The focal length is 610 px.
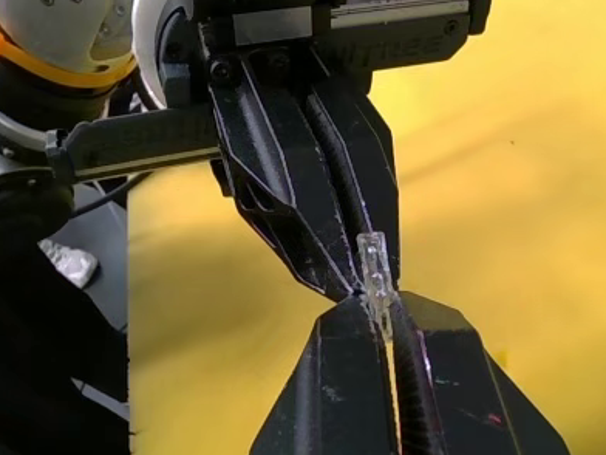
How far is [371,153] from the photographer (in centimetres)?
12.7

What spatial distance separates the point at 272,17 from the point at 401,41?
3.4cm

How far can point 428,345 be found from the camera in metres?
0.07

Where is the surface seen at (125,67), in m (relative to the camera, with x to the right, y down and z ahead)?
(-0.077, -0.069, 0.269)

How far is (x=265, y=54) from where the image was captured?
140 mm

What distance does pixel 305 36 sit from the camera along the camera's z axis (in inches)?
5.53

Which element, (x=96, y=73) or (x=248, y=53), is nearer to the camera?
(x=248, y=53)

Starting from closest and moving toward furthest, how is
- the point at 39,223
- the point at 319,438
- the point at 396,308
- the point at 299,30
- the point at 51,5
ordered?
the point at 319,438 → the point at 396,308 → the point at 299,30 → the point at 51,5 → the point at 39,223

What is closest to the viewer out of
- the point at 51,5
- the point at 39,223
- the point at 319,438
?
the point at 319,438

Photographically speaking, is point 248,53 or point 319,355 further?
point 248,53

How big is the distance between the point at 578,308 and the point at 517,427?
0.21m

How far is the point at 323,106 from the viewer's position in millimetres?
134

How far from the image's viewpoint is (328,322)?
8.1cm

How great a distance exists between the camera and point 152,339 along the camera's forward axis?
34.9 centimetres

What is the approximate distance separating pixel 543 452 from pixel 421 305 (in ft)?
0.10

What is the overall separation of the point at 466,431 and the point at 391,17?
0.11 m

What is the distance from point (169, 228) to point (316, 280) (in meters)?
0.30

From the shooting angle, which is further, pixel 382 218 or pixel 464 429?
pixel 382 218

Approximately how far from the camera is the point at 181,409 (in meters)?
0.31

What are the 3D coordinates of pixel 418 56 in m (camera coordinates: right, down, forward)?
(0.030, -0.044, 0.156)

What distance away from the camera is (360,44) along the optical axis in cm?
14.8

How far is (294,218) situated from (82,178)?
2.80 inches

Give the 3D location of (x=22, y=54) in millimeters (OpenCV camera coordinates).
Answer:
(-112, -69, 247)
